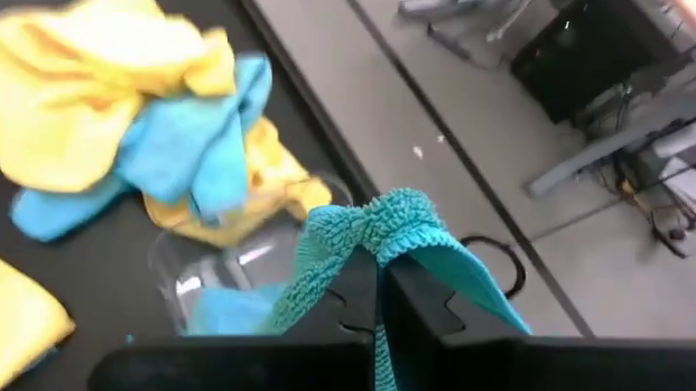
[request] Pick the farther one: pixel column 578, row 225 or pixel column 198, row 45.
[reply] pixel column 578, row 225
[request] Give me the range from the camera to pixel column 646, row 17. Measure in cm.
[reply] ~167.6 cm
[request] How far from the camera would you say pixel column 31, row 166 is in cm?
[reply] ~31.3 cm
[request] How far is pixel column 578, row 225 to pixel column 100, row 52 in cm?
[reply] ~226.4 cm
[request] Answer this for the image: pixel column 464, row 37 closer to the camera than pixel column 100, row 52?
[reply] no
